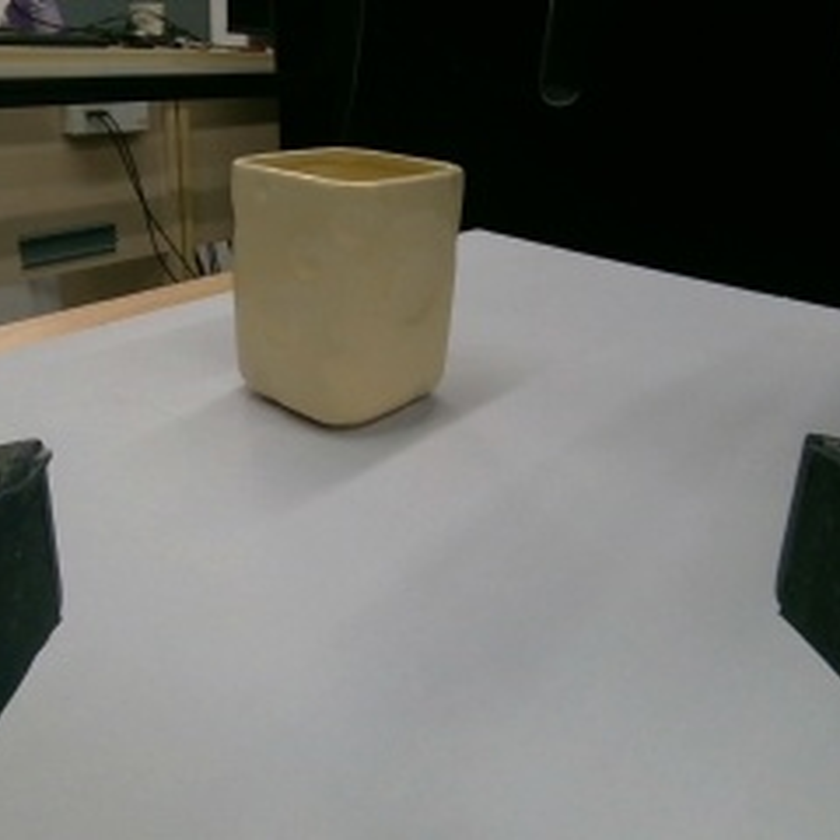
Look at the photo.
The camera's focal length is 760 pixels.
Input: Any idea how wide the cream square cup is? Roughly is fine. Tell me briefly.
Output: About 0.10 meters across.
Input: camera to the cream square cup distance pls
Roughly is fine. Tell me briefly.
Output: Estimated at 0.29 meters.
